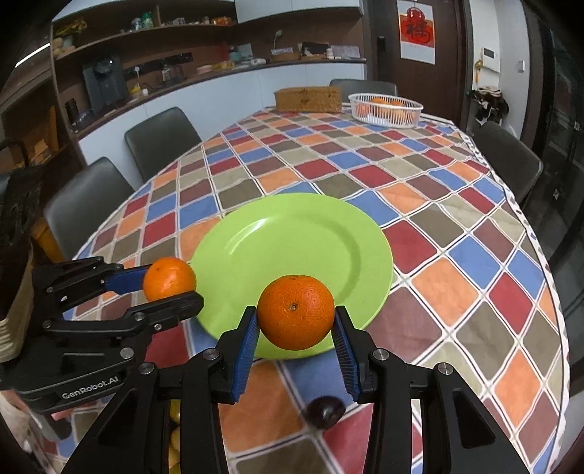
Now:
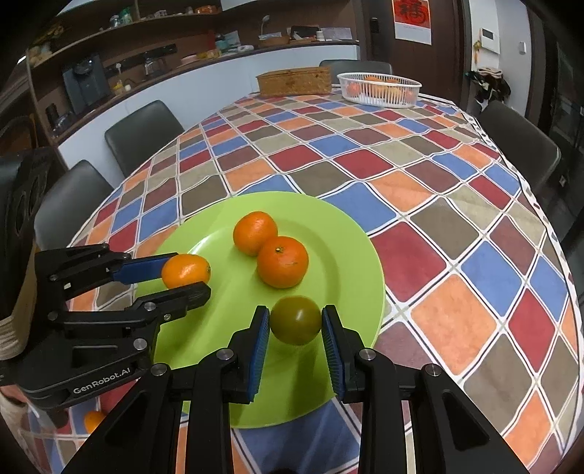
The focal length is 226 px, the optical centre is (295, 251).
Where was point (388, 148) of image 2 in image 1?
[392, 164]
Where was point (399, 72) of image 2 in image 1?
[403, 92]
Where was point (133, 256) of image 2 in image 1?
[176, 240]
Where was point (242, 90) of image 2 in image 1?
[254, 102]
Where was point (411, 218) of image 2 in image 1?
[410, 217]
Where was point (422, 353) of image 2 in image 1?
[421, 308]
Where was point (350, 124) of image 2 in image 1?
[360, 142]
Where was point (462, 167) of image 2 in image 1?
[454, 180]
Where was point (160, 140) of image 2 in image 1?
[177, 146]
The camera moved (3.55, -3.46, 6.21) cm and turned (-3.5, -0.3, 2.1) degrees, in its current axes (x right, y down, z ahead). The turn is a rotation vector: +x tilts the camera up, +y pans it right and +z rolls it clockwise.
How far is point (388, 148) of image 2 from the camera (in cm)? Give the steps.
In image 1: (392, 164)
Lens distortion: too large to triangulate
Depth ≈ 32.1 cm
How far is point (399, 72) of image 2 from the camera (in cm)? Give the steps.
In image 1: (403, 92)
Lens distortion: too large to triangulate
Depth ≈ 138.3 cm
